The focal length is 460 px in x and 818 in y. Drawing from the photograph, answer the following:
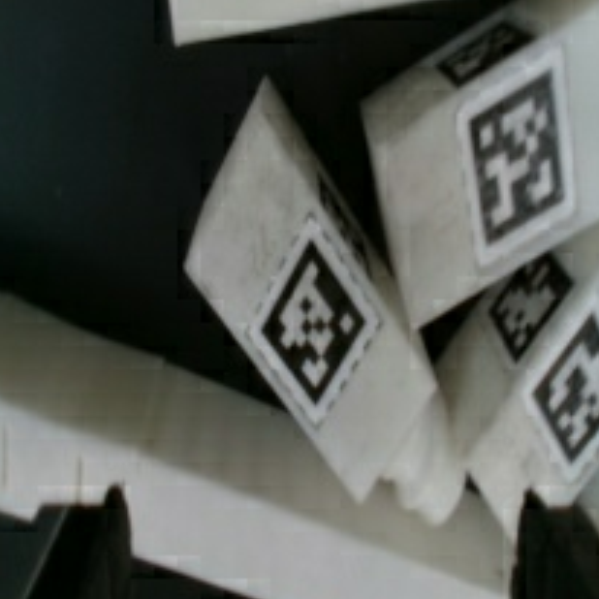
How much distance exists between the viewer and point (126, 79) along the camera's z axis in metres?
0.133

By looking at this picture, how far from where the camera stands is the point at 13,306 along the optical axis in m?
0.145

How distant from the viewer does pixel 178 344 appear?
153 millimetres

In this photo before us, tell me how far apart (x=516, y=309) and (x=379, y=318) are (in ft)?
0.157

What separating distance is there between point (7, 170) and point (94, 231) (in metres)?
0.027

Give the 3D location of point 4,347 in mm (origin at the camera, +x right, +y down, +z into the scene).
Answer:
(-86, 8, 134)

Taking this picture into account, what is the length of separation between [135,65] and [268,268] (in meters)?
0.054

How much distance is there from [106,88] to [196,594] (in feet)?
0.355

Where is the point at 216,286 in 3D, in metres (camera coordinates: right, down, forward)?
(-0.021, -0.002, 0.117)

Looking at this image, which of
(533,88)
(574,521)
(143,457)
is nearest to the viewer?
(574,521)

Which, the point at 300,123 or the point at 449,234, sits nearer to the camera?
the point at 449,234

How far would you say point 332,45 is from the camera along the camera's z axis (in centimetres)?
13.2

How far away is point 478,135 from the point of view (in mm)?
111

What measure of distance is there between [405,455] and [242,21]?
3.24 inches

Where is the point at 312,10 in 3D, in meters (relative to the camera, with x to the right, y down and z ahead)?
(0.003, -0.036, 0.100)

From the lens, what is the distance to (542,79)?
0.354 ft

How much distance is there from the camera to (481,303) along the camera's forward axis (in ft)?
0.498

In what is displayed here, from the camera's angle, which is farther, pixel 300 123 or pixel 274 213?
pixel 300 123

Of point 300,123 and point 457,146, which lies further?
point 300,123

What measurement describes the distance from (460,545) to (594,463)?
4.1cm

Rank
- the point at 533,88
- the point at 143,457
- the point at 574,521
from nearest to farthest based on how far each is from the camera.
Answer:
the point at 574,521, the point at 533,88, the point at 143,457

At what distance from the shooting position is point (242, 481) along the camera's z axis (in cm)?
13.6

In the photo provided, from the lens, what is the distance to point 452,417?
142 millimetres
